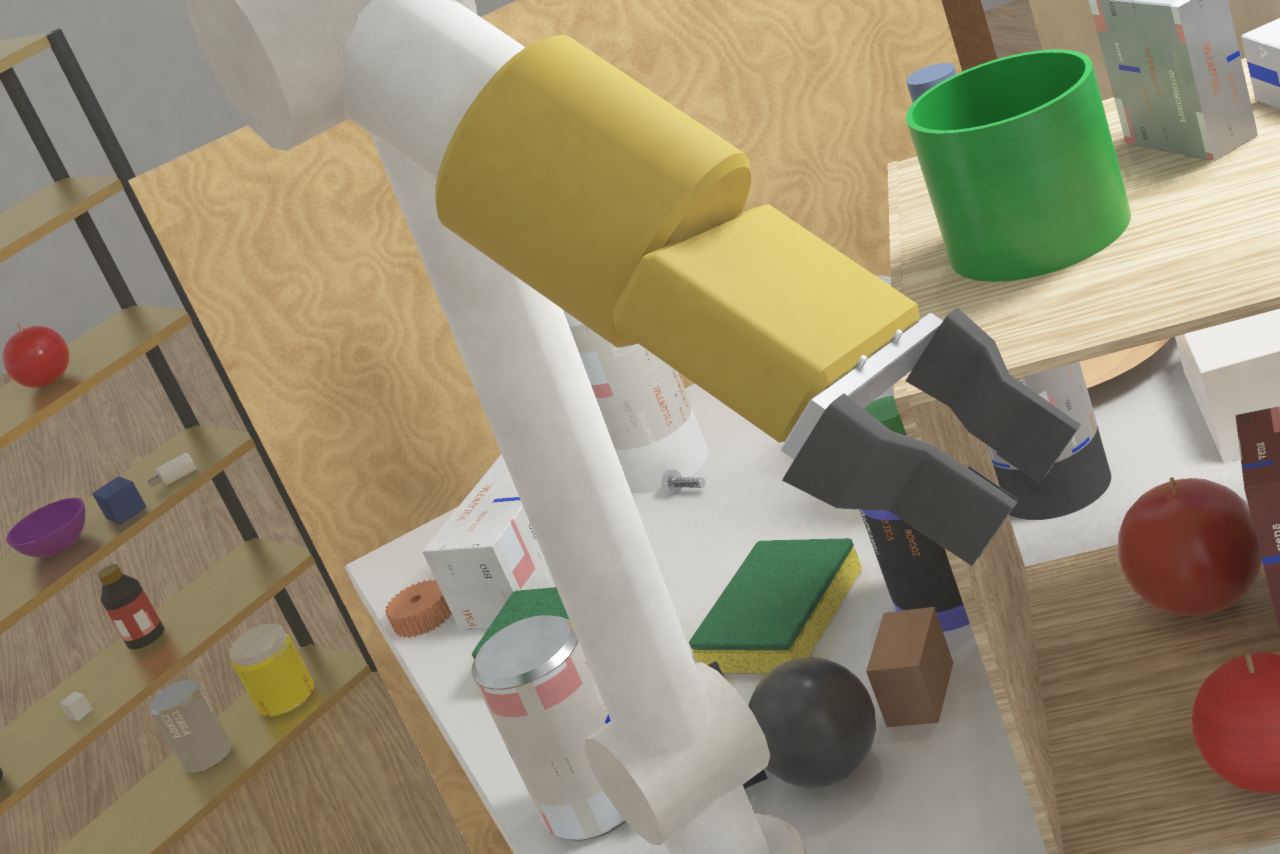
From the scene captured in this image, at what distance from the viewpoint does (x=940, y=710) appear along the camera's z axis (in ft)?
3.586

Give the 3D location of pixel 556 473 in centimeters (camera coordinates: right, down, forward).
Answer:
(-3.7, 2.1, 84.3)

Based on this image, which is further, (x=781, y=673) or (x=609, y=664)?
(x=781, y=673)

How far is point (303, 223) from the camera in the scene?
158.9 cm

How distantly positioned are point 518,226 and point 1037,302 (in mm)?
366

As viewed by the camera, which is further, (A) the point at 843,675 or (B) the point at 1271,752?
(A) the point at 843,675

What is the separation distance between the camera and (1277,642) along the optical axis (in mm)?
1034

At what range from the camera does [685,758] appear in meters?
0.926

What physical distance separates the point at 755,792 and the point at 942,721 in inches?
4.54

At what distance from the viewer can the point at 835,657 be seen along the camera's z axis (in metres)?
1.179

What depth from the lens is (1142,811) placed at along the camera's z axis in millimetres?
957

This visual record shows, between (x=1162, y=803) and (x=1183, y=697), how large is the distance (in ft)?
0.275

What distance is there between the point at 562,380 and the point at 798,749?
31.0 centimetres

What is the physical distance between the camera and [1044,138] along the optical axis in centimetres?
84.4

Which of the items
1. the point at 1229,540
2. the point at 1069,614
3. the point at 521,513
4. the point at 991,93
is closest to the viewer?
the point at 991,93

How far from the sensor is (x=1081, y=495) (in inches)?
48.10

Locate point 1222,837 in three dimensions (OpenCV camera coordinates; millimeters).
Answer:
(285, 201, 922)
